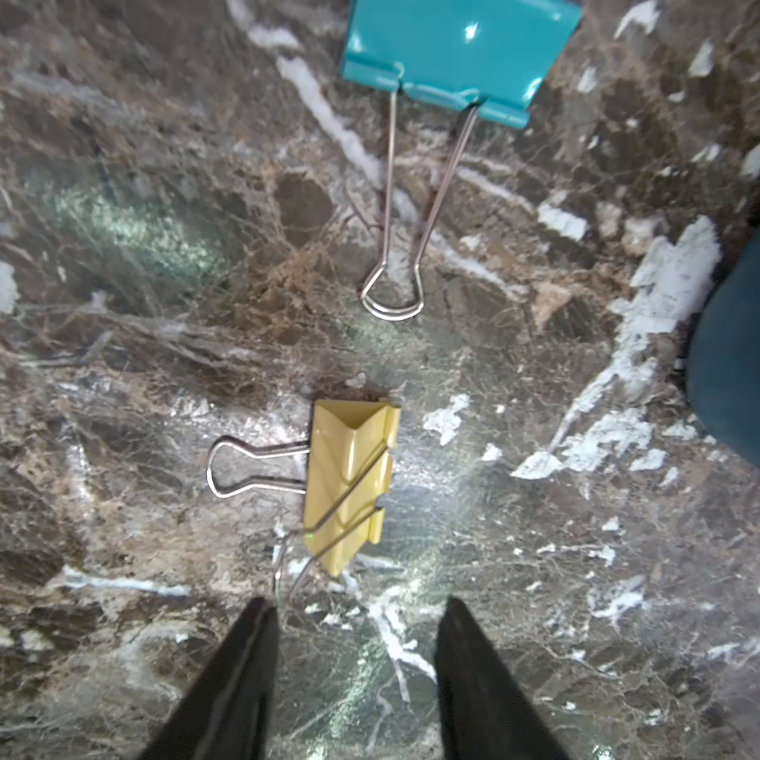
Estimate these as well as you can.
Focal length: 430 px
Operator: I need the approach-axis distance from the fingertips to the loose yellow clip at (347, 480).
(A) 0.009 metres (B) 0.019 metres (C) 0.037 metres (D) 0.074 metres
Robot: (C)
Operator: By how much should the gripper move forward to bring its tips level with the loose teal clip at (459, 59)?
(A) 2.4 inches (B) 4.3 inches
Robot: (A)
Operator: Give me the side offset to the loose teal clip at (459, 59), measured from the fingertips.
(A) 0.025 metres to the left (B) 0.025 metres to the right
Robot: (B)
